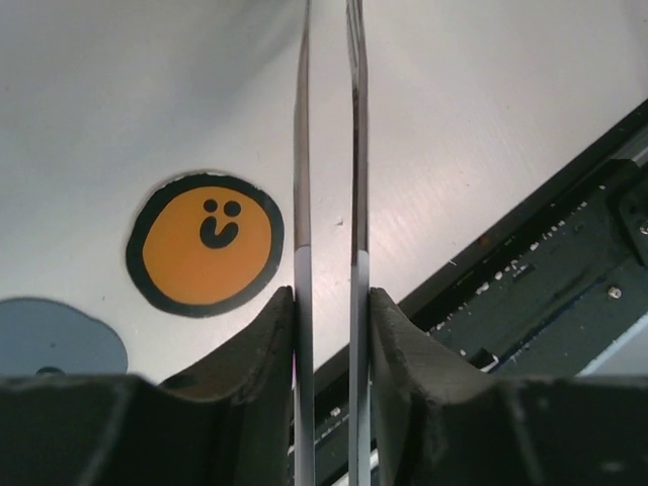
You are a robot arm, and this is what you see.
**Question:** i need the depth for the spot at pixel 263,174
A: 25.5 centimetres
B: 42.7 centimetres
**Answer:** A

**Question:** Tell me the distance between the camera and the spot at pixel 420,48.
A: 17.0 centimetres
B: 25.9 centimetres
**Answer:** B

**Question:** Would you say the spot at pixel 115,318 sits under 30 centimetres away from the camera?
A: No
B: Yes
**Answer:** B

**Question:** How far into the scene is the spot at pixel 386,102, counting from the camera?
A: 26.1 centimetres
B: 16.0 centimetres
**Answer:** A

